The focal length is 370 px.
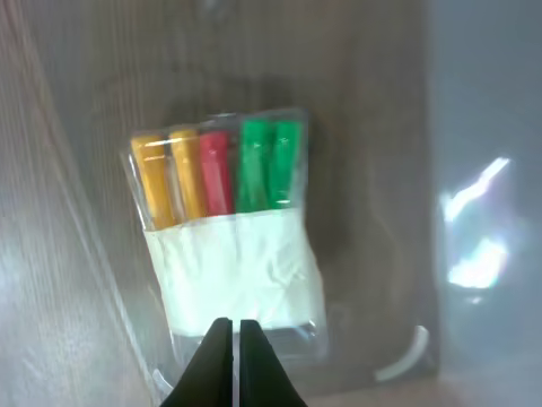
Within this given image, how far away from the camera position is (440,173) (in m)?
0.173

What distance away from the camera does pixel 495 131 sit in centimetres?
16.9

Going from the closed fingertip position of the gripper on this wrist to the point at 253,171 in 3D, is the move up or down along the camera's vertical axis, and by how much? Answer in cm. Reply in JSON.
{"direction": "up", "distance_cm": 4.7}

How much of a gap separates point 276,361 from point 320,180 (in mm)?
109

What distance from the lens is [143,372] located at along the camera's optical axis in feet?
0.639

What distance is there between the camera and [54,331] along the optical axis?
0.603 feet

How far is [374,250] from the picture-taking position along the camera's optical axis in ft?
0.597

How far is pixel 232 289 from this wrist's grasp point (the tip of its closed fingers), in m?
0.045

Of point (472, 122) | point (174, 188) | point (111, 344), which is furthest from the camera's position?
point (111, 344)

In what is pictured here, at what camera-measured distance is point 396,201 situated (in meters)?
0.175

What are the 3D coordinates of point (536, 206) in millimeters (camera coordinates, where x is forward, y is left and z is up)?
(181, -122, -1)

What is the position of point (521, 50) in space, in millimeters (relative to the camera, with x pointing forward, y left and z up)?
(160, -101, 63)

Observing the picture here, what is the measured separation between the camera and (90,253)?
17.2cm

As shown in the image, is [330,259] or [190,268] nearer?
[190,268]

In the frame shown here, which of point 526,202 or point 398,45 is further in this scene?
point 526,202

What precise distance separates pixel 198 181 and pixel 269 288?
4.9 cm

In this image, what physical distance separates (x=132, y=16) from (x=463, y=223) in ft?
0.567

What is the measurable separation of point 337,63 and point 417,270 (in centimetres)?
10.6

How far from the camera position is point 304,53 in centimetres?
15.2

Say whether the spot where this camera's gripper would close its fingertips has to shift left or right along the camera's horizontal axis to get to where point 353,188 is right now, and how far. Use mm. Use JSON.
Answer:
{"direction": "right", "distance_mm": 47}

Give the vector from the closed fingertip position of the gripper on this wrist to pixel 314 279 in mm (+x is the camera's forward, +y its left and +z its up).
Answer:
(50, -27, 5)

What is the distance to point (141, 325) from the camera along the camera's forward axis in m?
0.186

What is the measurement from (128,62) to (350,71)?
0.306ft

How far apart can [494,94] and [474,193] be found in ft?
0.143

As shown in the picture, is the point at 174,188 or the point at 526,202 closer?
the point at 174,188

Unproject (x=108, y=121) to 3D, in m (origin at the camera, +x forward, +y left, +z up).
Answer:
(0.155, 0.071, 0.036)

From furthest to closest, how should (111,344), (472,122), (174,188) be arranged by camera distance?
(111,344), (472,122), (174,188)
